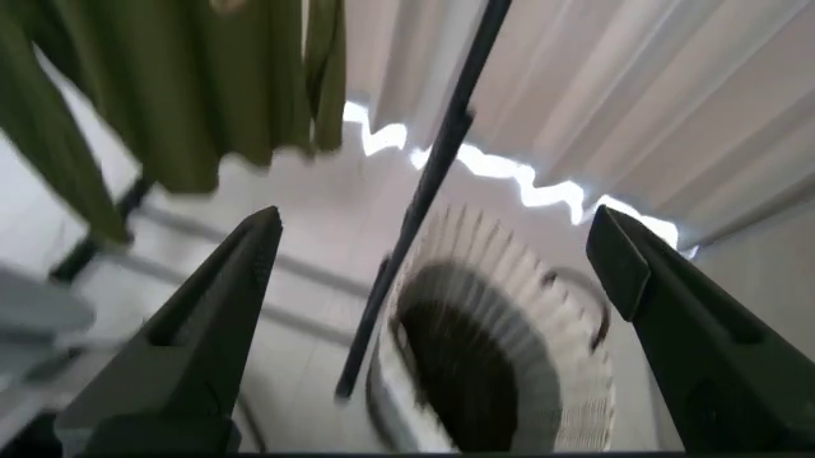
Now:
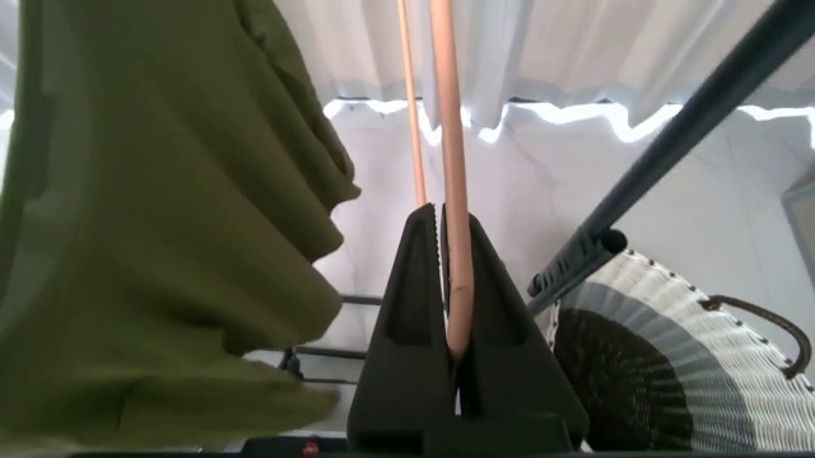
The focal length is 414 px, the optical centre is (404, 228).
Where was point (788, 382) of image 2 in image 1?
[592, 356]
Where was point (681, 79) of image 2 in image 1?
[577, 158]
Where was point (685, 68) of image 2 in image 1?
[583, 147]
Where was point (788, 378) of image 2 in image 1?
[592, 352]
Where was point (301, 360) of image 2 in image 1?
hidden
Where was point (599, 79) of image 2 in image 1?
[518, 138]
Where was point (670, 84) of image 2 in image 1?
[566, 158]
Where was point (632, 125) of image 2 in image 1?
[533, 187]
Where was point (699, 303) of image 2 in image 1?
[540, 279]
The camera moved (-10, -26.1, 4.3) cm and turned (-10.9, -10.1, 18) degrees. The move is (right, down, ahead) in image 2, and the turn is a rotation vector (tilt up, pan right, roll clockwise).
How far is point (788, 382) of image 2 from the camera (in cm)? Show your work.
In image 1: (592, 356)
Lens distortion: small
With the camera's turn undone = (592, 356) rotated by (10.9, 10.1, -18) degrees = (703, 203)
Shift in y = 203 − 382 = -179 px
Pixels from centre = 203 − 228 = -25 px
Depth = (focal length × move down − pixels from centre × move ahead) / shift = (414 × (-26.1) − (-25) × 4.3) / (-179) = (-10805.4 − (-107.5)) / (-179) = -10697.9 / (-179) = 59.8 cm
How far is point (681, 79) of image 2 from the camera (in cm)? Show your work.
In image 1: (577, 158)
Lens distortion: small
With the camera's turn undone = (577, 158) rotated by (10.9, 10.1, -18) degrees = (635, -9)
Shift in y = -9 − 79 = -88 px
Pixels from centre = -9 − 228 = -237 px
Depth = (focal length × move down − pixels from centre × move ahead) / shift = (414 × (-26.1) − (-237) × 4.3) / (-88) = (-10805.4 − (-1019.1)) / (-88) = -9786.3 / (-88) = 111.2 cm
